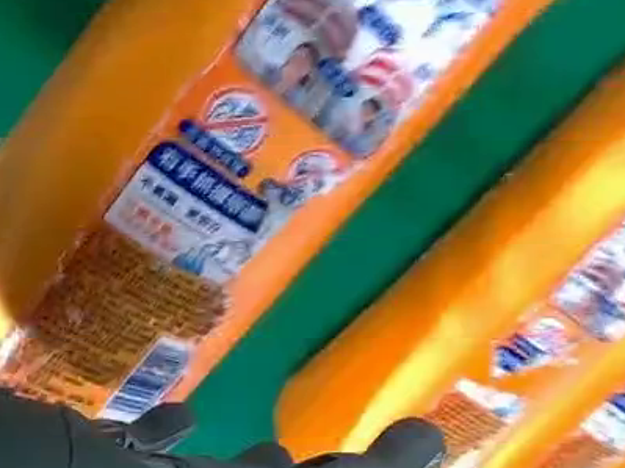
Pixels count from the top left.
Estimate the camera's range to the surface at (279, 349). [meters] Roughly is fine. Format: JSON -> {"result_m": 0.29}
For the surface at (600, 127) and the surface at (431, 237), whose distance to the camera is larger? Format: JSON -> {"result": "surface at (431, 237)"}
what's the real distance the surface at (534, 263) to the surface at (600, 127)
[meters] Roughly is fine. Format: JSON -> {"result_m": 0.05}
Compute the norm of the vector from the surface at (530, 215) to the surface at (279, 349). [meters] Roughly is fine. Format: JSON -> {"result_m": 0.12}
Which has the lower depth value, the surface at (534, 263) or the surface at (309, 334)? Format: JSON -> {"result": "surface at (534, 263)"}
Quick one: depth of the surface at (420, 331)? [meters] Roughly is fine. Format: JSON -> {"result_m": 0.26}
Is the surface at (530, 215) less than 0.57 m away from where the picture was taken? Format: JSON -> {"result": true}
